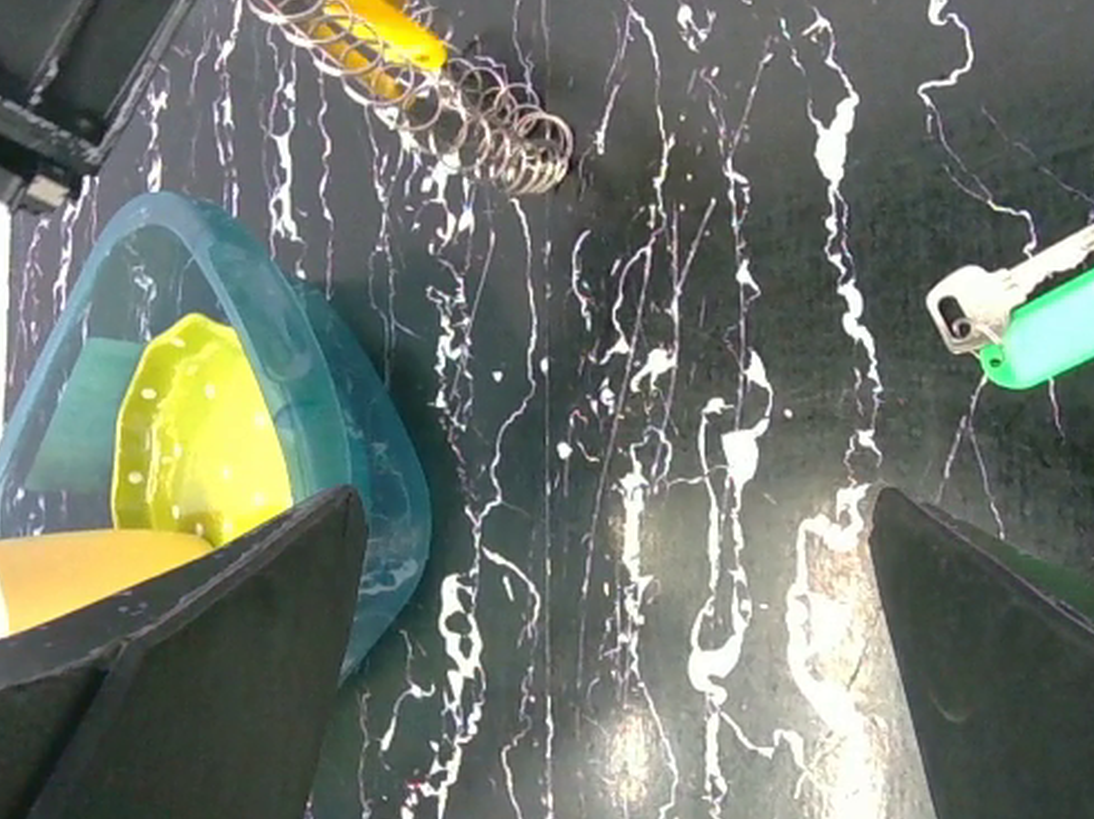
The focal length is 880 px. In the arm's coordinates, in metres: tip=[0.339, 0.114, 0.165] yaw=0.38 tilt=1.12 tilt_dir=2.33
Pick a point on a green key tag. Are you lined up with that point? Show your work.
Green key tag: pixel (1092, 314)
Spot straight below the gripper: (919, 498)
Gap right in the picture ≈ 0.053 m
Gap up in the picture ≈ 0.050 m
Picture right, in the arm's axes = (cos(yaw), sin(yaw)) = (cos(0.38), sin(0.38)) = (0.929, 0.371)
Picture up, in the arm's axes = (-sin(yaw), cos(yaw)) = (-0.371, 0.929)
Move = gap right * picture right + gap up * picture up = 0.053 * (0.929, 0.371) + 0.050 * (-0.371, 0.929) = (0.031, 0.066) m
New position = tip + move = (0.339, 0.114) + (0.031, 0.066) = (0.370, 0.180) m
Length of the move = sqrt(0.031^2 + 0.066^2) = 0.073 m
Lined up (within 0.02 m)? 0.073 >= 0.02, so no
